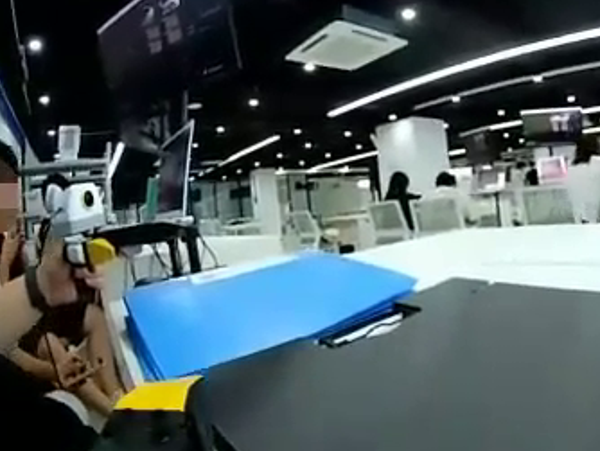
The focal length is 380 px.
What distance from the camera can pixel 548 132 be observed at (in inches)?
109.58

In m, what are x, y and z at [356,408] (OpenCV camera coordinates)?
(0.026, 0.103, 0.195)

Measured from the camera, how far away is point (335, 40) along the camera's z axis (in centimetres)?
344.7

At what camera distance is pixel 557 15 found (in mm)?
2910

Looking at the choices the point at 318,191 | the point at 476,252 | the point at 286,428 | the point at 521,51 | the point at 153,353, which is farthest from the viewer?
the point at 318,191

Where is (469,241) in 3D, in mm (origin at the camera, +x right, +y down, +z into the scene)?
(452, 45, 945)

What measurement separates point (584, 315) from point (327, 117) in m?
5.536

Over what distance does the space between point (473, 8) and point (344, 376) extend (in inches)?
157.79

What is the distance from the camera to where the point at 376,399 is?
201mm

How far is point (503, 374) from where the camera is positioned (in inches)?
7.65

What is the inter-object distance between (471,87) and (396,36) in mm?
2118

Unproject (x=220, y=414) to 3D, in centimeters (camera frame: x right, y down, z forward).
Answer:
(-5.5, 11.1, 20.8)

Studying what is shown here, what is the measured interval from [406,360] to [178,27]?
1.033 metres

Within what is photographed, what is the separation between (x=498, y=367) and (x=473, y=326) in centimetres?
7.6

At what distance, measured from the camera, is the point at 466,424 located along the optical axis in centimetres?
15.7

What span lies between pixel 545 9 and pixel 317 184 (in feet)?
13.104

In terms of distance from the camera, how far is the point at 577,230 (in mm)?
797

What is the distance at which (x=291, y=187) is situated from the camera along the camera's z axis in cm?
587.1

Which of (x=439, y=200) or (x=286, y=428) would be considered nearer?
(x=286, y=428)

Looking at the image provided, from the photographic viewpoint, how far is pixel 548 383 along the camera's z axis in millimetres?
169

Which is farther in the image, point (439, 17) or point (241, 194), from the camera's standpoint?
point (241, 194)

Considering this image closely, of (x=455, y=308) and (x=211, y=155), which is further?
(x=211, y=155)

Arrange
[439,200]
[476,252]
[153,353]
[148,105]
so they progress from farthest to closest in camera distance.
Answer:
1. [439,200]
2. [148,105]
3. [476,252]
4. [153,353]
